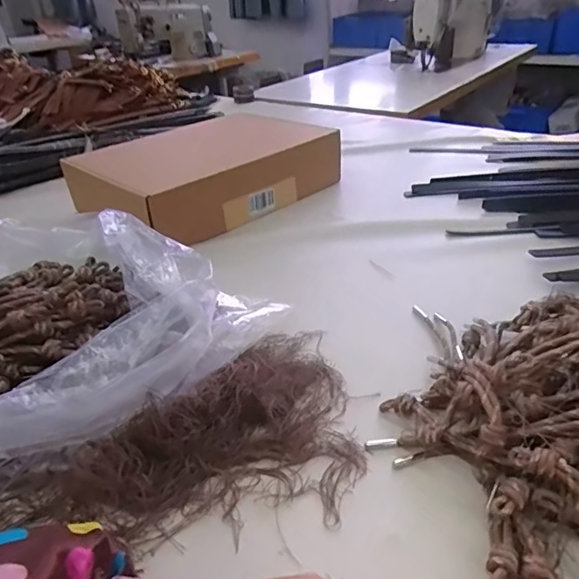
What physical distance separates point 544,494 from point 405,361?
0.21m

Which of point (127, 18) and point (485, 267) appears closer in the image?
point (485, 267)

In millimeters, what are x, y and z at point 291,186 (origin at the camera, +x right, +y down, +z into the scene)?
(3, -159, 760)

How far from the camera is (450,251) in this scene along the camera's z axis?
0.61 m

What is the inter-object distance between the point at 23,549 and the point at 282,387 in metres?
0.23

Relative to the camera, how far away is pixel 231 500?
339mm

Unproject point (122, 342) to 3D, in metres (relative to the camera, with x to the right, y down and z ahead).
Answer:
(-0.120, 0.038, 0.354)

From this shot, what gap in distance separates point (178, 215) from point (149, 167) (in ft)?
0.97

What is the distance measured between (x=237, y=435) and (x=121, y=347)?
0.11 meters

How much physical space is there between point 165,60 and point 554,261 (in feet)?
7.25

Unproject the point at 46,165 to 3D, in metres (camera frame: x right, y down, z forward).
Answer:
(-0.458, -0.233, 0.926)

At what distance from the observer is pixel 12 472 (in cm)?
34.1

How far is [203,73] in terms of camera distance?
2244mm

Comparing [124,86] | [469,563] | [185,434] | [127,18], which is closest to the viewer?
[469,563]

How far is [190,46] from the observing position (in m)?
2.37

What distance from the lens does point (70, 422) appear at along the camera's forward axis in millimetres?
322

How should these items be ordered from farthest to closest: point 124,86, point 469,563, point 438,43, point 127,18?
point 127,18 → point 438,43 → point 124,86 → point 469,563

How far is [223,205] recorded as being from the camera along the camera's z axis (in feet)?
2.20

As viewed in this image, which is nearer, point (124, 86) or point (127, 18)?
point (124, 86)

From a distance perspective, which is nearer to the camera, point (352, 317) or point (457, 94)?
point (352, 317)

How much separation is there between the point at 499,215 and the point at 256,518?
1.800ft

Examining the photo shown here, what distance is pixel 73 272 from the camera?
47.7cm

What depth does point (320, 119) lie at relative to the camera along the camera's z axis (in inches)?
46.15
